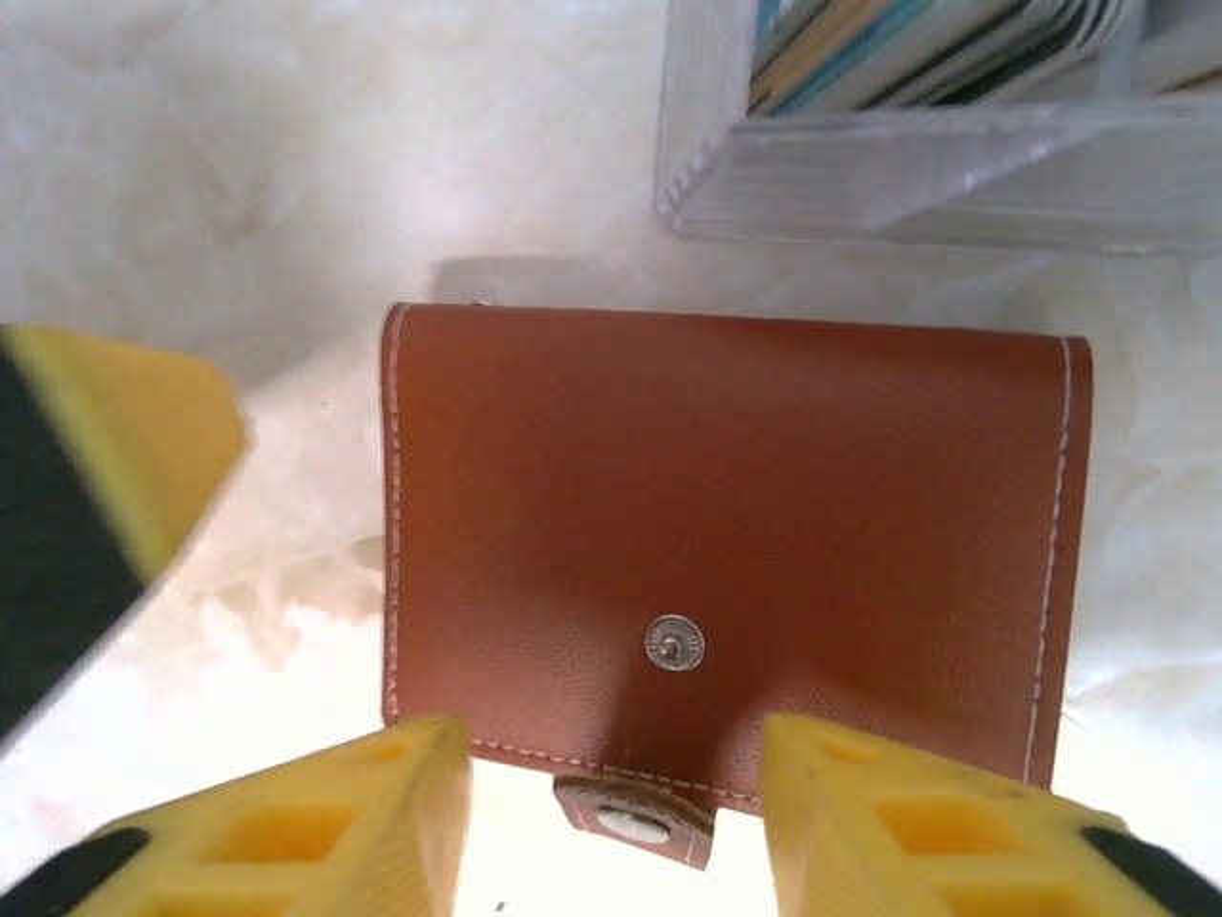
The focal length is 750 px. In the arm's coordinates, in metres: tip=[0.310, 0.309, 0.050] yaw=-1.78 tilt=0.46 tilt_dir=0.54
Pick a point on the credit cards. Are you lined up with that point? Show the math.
Credit cards: at (917, 48)
Spot straight below the gripper: (659, 684)
Offset right in the image ≈ 0.031 m
Offset up in the image ≈ 0.077 m
Image right, in the arm's axes = (cos(yaw), sin(yaw)) = (cos(-1.78), sin(-1.78)) = (-0.208, -0.978)
Image up, in the arm's axes = (-sin(yaw), cos(yaw)) = (0.978, -0.208)
Move = offset right × image right + offset up × image up = 0.031 × (-0.208, -0.978) + 0.077 × (0.978, -0.208) = (0.069, -0.046) m
Goal = tip + move = (0.310, 0.309) + (0.069, -0.046) = (0.379, 0.263) m
Length of the move = √(0.069² + (-0.046)²) = 0.083 m
Lined up (within 0.02 m)? 0.083 ≥ 0.02, so no
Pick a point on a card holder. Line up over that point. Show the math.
Card holder: at (736, 535)
Spot straight below the gripper: (659, 684)
Offset right in the image ≈ 0.010 m
Offset up in the image ≈ 0.024 m
Image right, in the arm's axes = (cos(yaw), sin(yaw)) = (cos(-1.78), sin(-1.78)) = (-0.208, -0.978)
Image up, in the arm's axes = (-sin(yaw), cos(yaw)) = (0.978, -0.208)
Move = offset right × image right + offset up × image up = 0.010 × (-0.208, -0.978) + 0.024 × (0.978, -0.208) = (0.021, -0.015) m
Goal = tip + move = (0.310, 0.309) + (0.021, -0.015) = (0.331, 0.294) m
Length of the move = √(0.021² + (-0.015)²) = 0.026 m
Lined up to begin with (within 0.02 m)? 0.026 ≥ 0.02, so no
